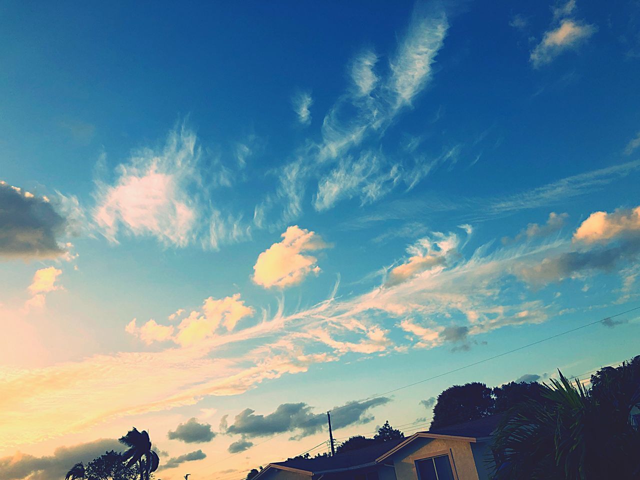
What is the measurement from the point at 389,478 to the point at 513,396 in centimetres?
5332

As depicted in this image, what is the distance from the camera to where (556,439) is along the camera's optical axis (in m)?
8.84

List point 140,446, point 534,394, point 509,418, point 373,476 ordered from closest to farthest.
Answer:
point 509,418, point 373,476, point 140,446, point 534,394

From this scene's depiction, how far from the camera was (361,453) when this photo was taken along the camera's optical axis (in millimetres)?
39750

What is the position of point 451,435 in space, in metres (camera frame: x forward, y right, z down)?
(29.12, 8.61, 12.85)

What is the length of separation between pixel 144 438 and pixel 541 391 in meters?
48.7

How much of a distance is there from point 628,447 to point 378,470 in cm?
2953

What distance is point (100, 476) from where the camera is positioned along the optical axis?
202ft

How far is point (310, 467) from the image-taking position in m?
37.5

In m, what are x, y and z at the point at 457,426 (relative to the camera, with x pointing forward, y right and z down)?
(35.59, 11.05, 14.98)

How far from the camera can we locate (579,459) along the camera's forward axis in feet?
27.6

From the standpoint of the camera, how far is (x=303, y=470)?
36.3m

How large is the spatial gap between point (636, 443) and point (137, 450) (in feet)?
165

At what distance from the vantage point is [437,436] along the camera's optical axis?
30047mm

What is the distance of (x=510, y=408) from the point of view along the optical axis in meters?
10.5

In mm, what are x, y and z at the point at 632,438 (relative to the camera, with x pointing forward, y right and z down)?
(8703, 6133, 3888)

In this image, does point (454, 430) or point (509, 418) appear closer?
point (509, 418)

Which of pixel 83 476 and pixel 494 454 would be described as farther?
pixel 83 476

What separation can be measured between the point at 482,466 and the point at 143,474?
131ft

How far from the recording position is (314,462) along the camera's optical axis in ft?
132

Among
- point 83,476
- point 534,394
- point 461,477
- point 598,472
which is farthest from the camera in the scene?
point 534,394

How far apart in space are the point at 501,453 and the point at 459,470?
72.1 feet
